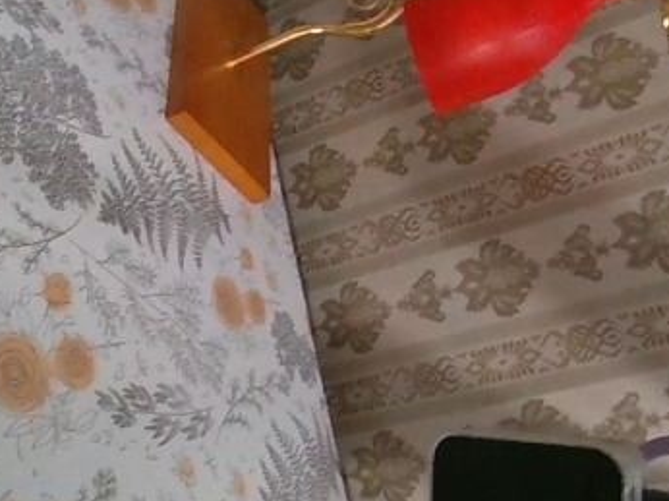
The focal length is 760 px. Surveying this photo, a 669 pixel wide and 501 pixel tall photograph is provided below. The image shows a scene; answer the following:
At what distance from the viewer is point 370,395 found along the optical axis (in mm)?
694

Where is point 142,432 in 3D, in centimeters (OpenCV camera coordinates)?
(-10.8, 10.2, 41.2)

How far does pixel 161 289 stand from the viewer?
1.554 feet

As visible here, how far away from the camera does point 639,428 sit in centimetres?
60.4

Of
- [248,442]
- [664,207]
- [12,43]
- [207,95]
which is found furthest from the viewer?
[664,207]

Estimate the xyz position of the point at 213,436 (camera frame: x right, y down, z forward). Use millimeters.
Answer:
(-78, 120, 478)

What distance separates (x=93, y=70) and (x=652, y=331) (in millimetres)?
462

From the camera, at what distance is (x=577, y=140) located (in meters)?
0.655

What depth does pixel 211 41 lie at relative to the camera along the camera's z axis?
0.618 metres

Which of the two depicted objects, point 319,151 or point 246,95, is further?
point 319,151

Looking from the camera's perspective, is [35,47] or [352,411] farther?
[352,411]

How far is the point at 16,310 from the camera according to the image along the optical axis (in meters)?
0.353

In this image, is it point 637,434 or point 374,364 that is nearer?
point 637,434

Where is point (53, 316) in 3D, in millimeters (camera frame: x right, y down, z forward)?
(-145, 34, 376)

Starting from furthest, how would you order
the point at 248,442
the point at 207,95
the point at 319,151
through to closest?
the point at 319,151
the point at 207,95
the point at 248,442

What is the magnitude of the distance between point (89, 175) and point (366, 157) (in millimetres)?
342

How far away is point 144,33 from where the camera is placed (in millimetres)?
550

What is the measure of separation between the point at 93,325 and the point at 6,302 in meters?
0.061

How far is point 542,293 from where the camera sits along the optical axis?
2.125 feet

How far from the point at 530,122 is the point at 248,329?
309 millimetres

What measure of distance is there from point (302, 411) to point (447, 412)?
0.455 feet

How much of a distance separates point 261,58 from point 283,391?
0.307 meters

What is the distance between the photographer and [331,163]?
74.4 centimetres
